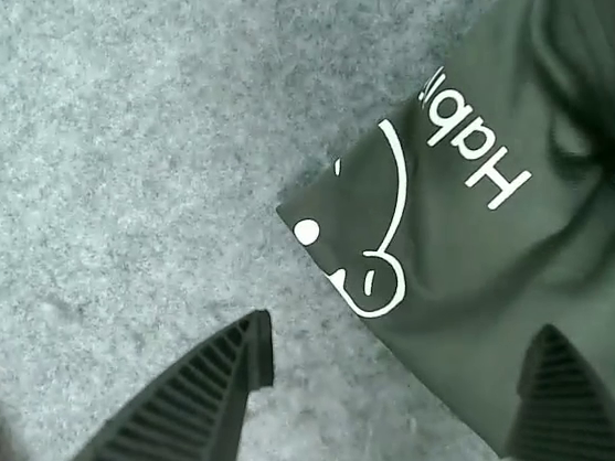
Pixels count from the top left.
1. In this picture, how far from the camera is pixel (x=48, y=55)?
roughly 22.0 cm
2. How far away does pixel (x=77, y=364) sit from the point where this was shot?
roughly 23.2 cm
3. What's the depth of pixel (x=57, y=264) in this frame?
roughly 22.8 cm
4. How far is pixel (x=490, y=275) from me, looking through this camera?
roughly 20.1 cm
5. What's the range from the camera to pixel (x=564, y=184)?
roughly 19.5 cm
6. Estimate how far from the lens pixel (x=129, y=73) is.
roughly 21.9 cm
7. How far does the camera sit from pixel (x=232, y=27)?
roughly 21.5 cm
